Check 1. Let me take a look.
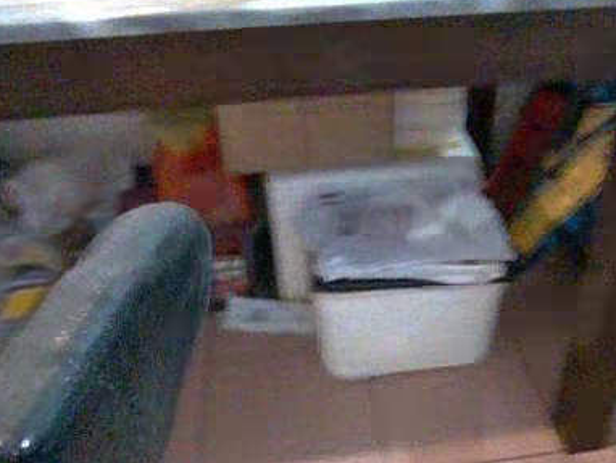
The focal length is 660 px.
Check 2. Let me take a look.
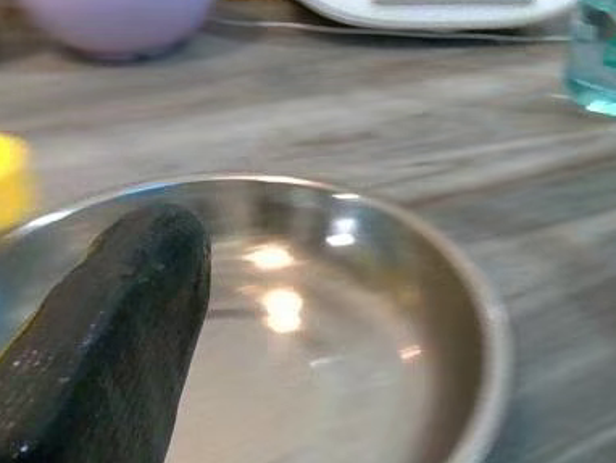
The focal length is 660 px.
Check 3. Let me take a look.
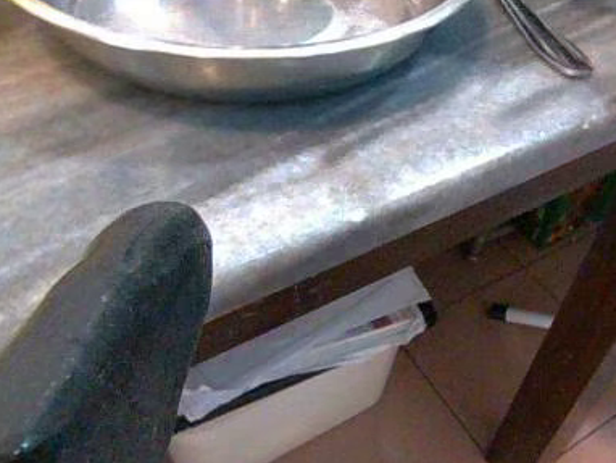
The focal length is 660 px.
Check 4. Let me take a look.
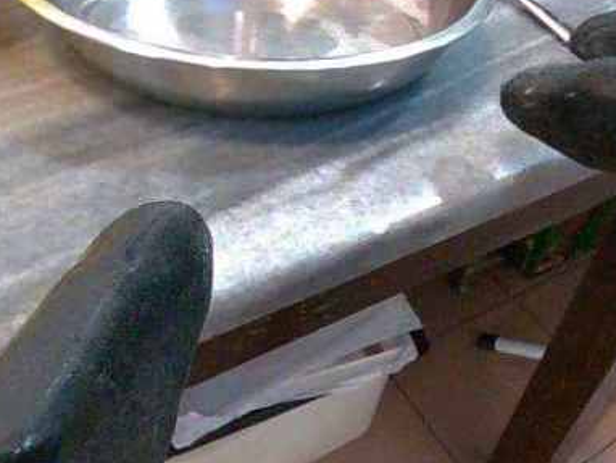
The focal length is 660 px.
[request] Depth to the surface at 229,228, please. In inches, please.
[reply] about 6.9 in
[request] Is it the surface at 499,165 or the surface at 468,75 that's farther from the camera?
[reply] the surface at 468,75
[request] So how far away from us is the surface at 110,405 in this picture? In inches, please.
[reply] about 2.7 in
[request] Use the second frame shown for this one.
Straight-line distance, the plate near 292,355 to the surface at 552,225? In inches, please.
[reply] about 5.4 in
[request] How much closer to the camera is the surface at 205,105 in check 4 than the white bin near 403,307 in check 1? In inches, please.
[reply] 32.7 in
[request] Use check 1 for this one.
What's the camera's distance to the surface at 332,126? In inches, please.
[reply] about 44.7 in
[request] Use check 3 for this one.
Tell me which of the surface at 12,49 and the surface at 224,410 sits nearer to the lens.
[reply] the surface at 12,49
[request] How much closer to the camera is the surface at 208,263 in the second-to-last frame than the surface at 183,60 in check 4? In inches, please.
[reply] 3.1 in
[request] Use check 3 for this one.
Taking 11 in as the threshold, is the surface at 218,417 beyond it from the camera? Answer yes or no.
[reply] yes
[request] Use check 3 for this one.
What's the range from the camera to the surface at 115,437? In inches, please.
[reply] about 2.8 in
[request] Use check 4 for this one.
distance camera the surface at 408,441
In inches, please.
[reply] about 36.3 in
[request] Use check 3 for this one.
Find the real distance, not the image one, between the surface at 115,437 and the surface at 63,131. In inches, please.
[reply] about 5.8 in
